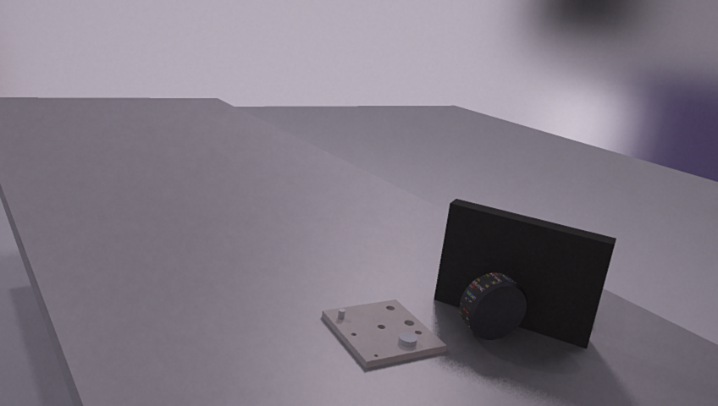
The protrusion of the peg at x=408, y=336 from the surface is 8 mm.
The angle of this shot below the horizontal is 19 degrees.
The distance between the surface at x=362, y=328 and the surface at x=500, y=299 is 179 mm.
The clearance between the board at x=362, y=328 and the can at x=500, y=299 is 43 mm.
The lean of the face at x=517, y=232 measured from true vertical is 0 degrees.
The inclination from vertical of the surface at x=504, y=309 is 0 degrees.
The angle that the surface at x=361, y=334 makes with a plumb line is 90 degrees.
